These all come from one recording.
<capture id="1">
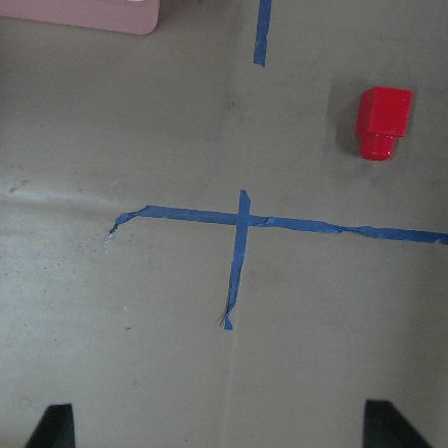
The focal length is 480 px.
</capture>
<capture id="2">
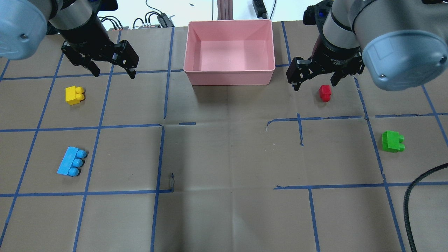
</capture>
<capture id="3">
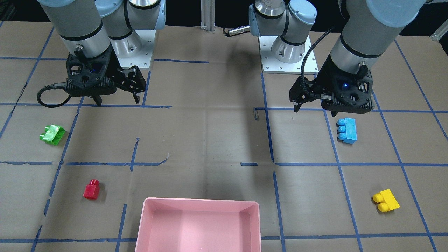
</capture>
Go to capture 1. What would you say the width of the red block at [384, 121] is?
About 42 mm.
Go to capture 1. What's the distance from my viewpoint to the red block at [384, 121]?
The depth is 384 mm.
